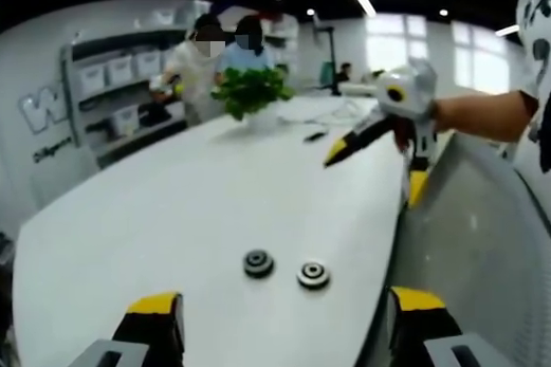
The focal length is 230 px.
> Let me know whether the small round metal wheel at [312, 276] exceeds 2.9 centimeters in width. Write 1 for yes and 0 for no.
1
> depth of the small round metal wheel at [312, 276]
26.8 centimeters
